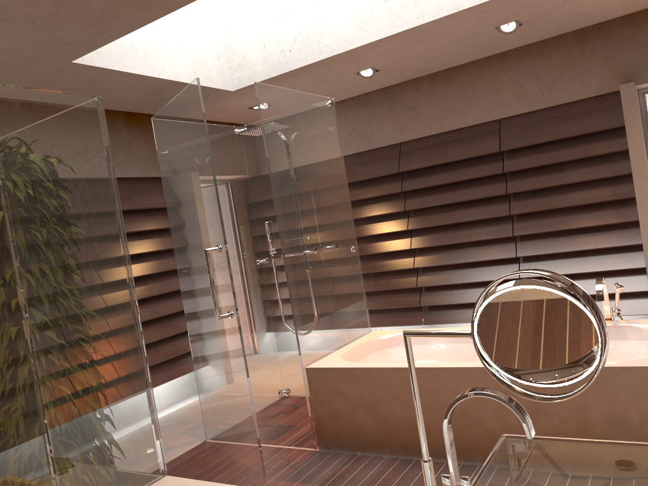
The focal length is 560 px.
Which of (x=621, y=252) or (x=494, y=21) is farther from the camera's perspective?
(x=621, y=252)

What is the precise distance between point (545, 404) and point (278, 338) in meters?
2.37

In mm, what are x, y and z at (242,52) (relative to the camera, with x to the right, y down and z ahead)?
(-647, -1507, 4433)

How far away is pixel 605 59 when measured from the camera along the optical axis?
4500 millimetres

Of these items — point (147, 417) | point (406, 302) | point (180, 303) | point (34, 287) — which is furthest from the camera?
point (406, 302)

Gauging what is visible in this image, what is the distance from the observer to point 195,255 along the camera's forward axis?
3.43 meters

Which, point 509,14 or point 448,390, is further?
point 509,14

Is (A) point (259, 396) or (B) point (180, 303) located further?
(B) point (180, 303)

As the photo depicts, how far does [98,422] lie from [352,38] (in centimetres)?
314

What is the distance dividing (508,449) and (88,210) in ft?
4.22

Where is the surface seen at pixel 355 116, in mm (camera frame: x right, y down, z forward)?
(319, -1294, 5722)

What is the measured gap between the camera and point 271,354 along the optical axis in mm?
4484

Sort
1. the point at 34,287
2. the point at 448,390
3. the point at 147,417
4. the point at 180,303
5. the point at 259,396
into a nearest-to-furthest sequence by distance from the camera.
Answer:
the point at 34,287
the point at 147,417
the point at 448,390
the point at 259,396
the point at 180,303

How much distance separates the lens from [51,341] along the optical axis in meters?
1.50

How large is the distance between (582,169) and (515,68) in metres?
1.05

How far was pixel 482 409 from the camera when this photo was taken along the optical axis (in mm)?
2772

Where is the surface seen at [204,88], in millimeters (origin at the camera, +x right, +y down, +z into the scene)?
(-920, -1188, 4307)

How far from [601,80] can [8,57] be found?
424cm

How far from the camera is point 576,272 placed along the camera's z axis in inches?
186

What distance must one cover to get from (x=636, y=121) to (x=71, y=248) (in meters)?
4.15

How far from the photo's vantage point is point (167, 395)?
5044 millimetres

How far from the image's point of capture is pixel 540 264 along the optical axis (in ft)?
16.1

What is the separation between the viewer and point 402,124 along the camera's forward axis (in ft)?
17.9
